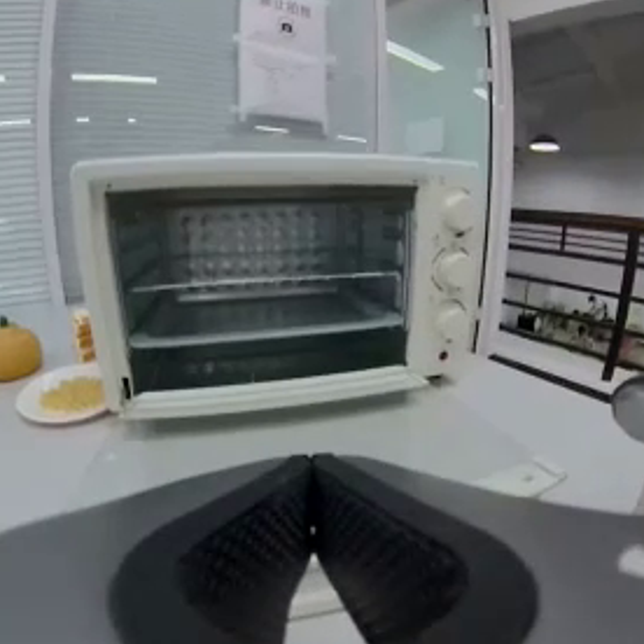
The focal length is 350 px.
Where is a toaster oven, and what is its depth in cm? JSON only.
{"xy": [241, 281], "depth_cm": 57.1}
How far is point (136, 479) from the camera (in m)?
0.272
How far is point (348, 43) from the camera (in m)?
1.091
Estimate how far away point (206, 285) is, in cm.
56.3
